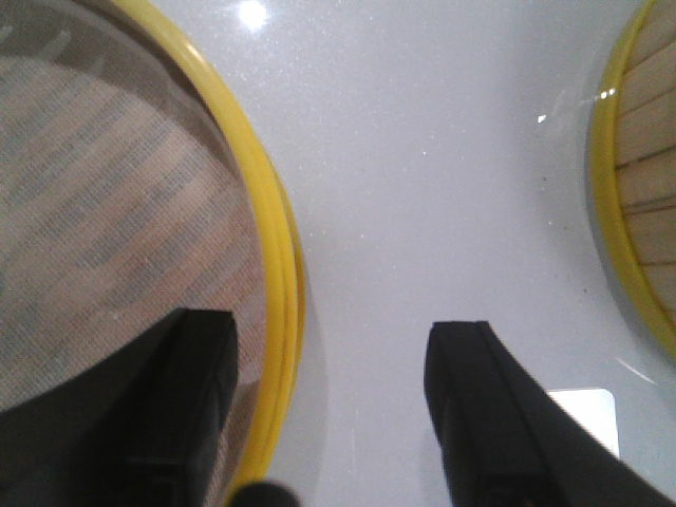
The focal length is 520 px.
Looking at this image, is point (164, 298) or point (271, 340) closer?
point (271, 340)

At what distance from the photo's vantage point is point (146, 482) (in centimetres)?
7.0

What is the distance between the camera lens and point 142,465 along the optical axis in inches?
2.76

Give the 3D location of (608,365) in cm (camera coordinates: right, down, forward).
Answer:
(10.4, 5.2, 20.1)

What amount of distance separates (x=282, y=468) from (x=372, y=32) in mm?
173

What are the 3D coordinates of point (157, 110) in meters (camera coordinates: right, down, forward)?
(-0.061, -0.041, 0.176)

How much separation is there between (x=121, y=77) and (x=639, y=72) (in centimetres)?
17.9

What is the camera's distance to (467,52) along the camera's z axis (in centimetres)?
21.2

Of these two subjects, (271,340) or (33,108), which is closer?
(271,340)

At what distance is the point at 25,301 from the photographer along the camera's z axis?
0.18m

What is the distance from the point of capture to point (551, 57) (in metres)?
0.21

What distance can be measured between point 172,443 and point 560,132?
7.48 inches

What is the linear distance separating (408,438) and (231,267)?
9.3 cm

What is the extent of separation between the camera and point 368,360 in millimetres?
198

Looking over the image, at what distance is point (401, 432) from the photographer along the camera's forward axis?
196 mm

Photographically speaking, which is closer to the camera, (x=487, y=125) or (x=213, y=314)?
(x=213, y=314)

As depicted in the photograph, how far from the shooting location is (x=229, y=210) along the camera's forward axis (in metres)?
0.17

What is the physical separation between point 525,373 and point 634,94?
0.14 meters

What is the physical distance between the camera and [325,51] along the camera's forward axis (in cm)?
21.0

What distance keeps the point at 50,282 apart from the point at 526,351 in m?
0.17

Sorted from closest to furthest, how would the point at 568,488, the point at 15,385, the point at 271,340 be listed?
1. the point at 568,488
2. the point at 271,340
3. the point at 15,385

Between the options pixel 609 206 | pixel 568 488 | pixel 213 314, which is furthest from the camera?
pixel 609 206

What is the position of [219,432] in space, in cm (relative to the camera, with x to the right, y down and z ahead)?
(-2.1, 3.6, 9.2)
